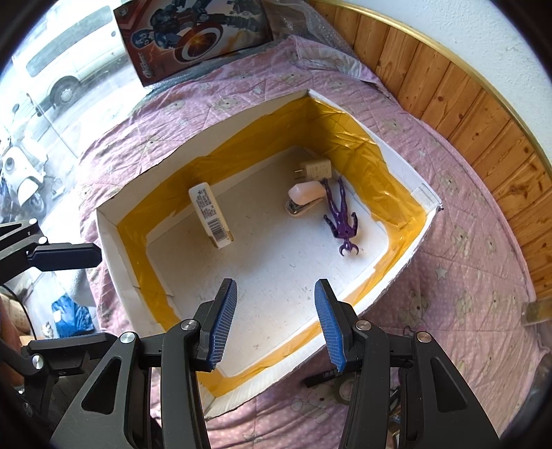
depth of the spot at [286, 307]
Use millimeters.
250 mm or so.
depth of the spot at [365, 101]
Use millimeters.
420 mm or so.
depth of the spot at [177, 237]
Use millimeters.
282 mm or so.
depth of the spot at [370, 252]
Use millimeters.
275 mm or so.
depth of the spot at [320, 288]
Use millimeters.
110 mm or so.
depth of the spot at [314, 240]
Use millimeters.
284 mm or so.
